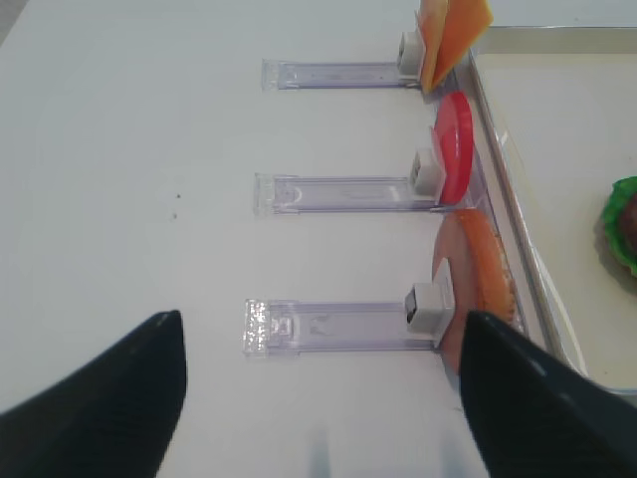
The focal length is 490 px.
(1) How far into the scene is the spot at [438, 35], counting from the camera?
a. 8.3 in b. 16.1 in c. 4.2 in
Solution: b
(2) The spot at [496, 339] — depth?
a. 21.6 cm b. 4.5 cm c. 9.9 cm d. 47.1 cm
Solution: c
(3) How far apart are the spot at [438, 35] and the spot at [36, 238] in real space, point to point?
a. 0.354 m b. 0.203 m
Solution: a
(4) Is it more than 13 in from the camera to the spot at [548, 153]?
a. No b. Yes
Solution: b
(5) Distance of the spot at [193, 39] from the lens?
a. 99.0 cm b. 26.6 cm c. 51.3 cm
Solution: c
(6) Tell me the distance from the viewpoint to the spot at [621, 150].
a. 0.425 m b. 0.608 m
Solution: a
